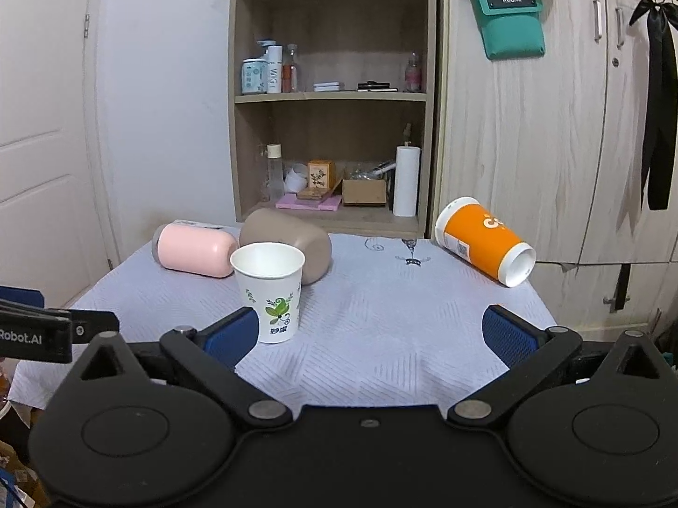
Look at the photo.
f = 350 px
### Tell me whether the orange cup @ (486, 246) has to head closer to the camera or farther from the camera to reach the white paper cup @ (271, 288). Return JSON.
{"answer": "closer"}

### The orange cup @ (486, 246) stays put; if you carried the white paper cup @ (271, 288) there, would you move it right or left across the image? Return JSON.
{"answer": "right"}

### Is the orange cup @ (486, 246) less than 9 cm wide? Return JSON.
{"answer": true}

